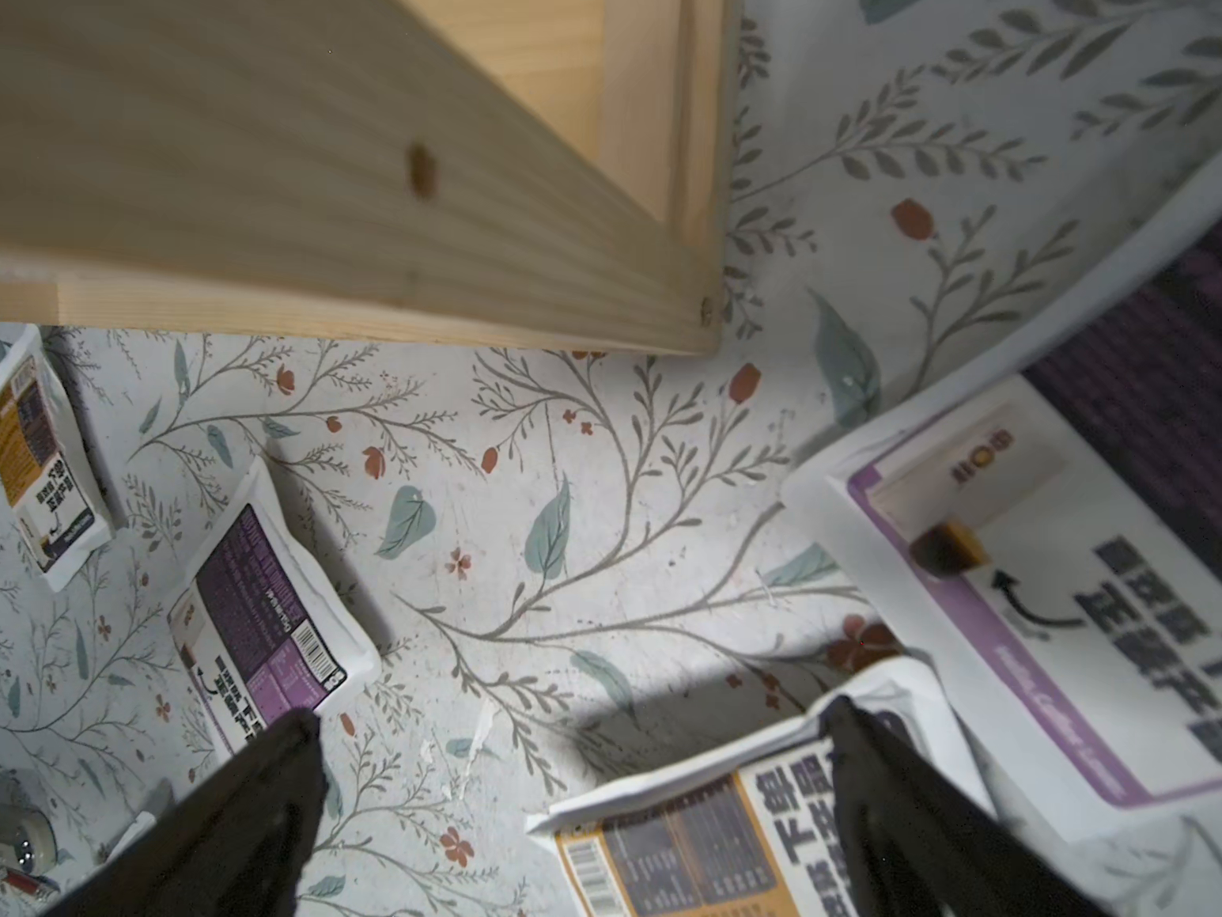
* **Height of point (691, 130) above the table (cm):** 2.1
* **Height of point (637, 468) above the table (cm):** 0.0
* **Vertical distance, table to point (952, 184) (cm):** 0.0
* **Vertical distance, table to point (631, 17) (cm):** 2.2
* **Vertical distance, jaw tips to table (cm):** 6.6
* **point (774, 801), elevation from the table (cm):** 1.6
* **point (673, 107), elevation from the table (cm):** 2.3
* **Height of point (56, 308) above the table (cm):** 2.2
